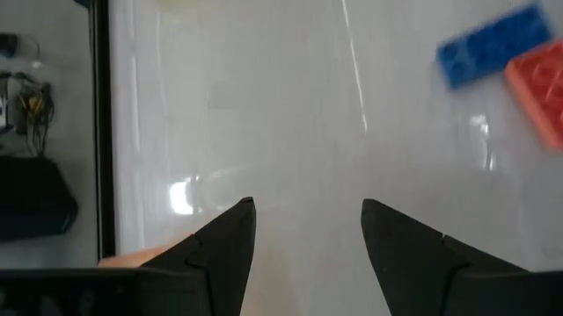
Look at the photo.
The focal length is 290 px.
State the lateral offset of the red-orange block at column 537, row 90 with respect to the gripper tips. (Unit: centimeters)

The left-right offset of the red-orange block at column 537, row 90 with respect to the end effector is 15.7 cm to the right.

Does the TCP fall short of the red-orange block at column 537, row 90 after 20 cm along its heading?

no

How far ahead along the tool axis is the blue block at column 490, row 46 from the TCP? (Unit: centimeters)

Counting only the direction the gripper points, the blue block at column 490, row 46 is ahead of the jaw tips by 12.0 cm.

Work out whether, in its camera frame, the gripper shifts up or down to point straight at the blue block at column 490, row 46.

To face the blue block at column 490, row 46 head-on, the arm should shift in its camera frame up.

to reach the blue block at column 490, row 46 do the jaws go right?

yes

